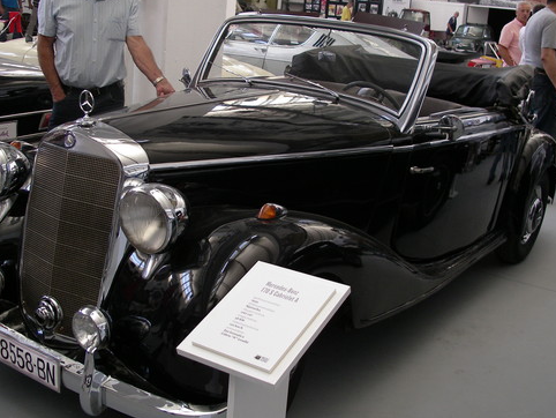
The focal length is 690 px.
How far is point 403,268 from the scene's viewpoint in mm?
3035

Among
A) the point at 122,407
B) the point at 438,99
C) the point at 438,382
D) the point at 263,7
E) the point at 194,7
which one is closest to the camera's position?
the point at 122,407

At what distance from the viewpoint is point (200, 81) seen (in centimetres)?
379

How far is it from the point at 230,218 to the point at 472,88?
8.69ft

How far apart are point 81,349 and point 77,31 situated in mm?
2219

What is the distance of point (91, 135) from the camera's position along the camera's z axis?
253cm

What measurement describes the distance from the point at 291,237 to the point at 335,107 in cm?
110

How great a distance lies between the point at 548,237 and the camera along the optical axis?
5.58m

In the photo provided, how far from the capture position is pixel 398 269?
9.79 ft

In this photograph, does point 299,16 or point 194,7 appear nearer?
point 299,16

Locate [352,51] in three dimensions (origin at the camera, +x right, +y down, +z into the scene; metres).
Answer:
(0.39, -0.83, 3.63)

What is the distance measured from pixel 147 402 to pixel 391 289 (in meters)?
1.24

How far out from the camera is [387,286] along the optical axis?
290 cm

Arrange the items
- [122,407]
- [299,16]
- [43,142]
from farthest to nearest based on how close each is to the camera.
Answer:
[299,16], [43,142], [122,407]

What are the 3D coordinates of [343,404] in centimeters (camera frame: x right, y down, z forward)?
(27, 82, 289)

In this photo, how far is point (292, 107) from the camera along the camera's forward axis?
3.21 m

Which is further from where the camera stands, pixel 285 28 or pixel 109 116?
pixel 285 28

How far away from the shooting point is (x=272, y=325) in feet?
5.61

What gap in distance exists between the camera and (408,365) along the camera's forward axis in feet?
10.8

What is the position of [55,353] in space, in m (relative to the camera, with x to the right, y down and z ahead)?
(-0.74, 0.48, 2.28)

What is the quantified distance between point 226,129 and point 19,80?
2705 mm

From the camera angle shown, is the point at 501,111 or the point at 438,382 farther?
the point at 501,111

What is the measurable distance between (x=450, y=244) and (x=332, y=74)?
1173mm
